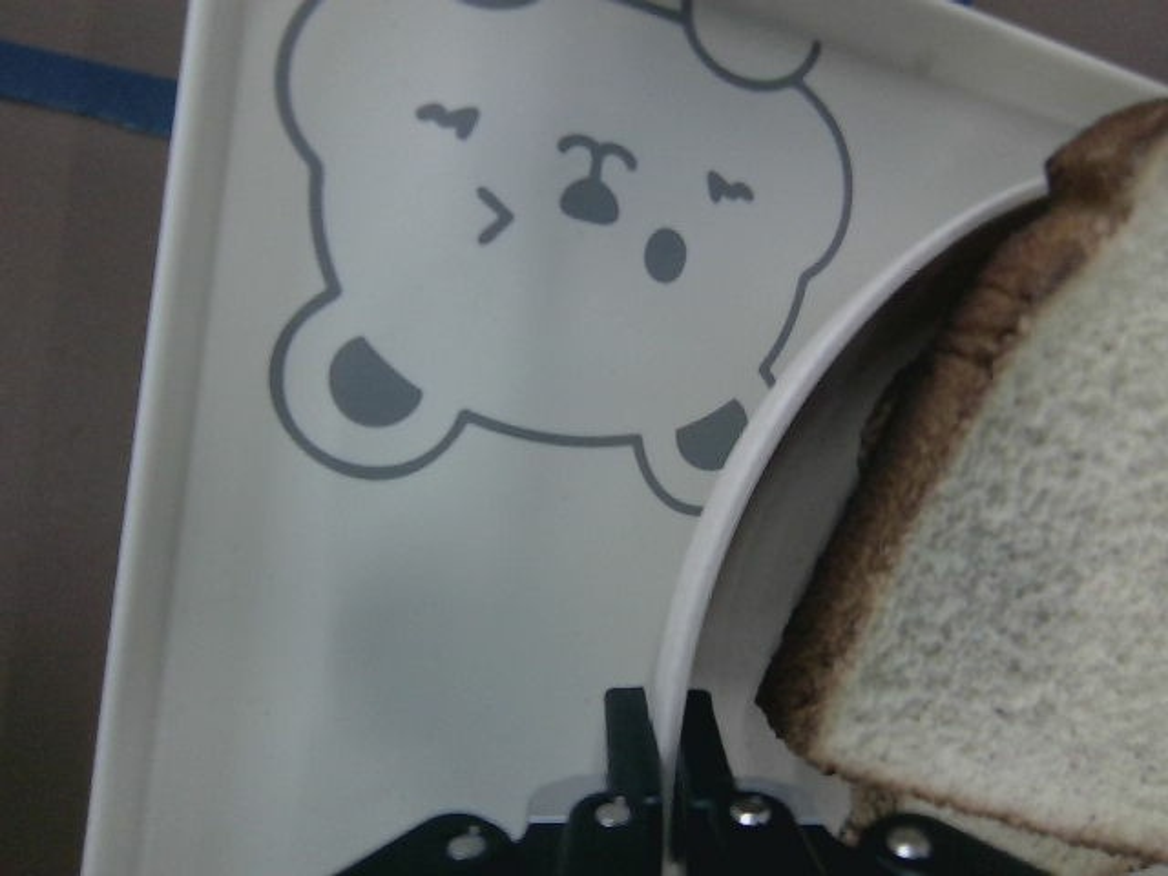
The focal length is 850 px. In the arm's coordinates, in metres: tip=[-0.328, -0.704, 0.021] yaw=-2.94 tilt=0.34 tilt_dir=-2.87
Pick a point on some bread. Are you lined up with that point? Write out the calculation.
Bread: at (971, 665)
Where the gripper would land: (616, 704)
Offset right in the image ≈ 0.045 m
Offset up in the image ≈ 0.019 m
Image right, in the arm's axes = (cos(yaw), sin(yaw)) = (cos(-2.94), sin(-2.94)) = (-0.980, -0.200)
Image up, in the arm's axes = (-sin(yaw), cos(yaw)) = (0.200, -0.980)
Move = offset right · image right + offset up · image up = 0.045 · (-0.980, -0.200) + 0.019 · (0.200, -0.980) = (-0.040, -0.028) m
Target = tip + move = (-0.328, -0.704) + (-0.040, -0.028) = (-0.368, -0.732) m
Length of the move = √((-0.040)² + (-0.028)²) = 0.049 m
Lined up (within 0.02 m)? 0.049 ≥ 0.02, so no
